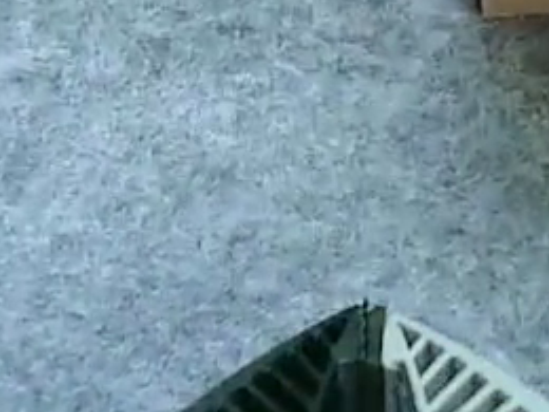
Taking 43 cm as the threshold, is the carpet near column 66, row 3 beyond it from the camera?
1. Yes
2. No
2
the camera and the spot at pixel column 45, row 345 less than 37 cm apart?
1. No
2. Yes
2
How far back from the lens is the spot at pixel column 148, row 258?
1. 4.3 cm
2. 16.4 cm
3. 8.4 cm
2
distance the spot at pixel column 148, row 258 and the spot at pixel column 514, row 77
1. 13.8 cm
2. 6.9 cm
2
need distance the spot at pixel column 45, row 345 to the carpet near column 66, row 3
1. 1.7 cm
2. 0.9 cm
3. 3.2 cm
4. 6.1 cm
4
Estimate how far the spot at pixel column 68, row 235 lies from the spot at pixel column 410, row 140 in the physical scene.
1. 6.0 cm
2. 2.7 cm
1
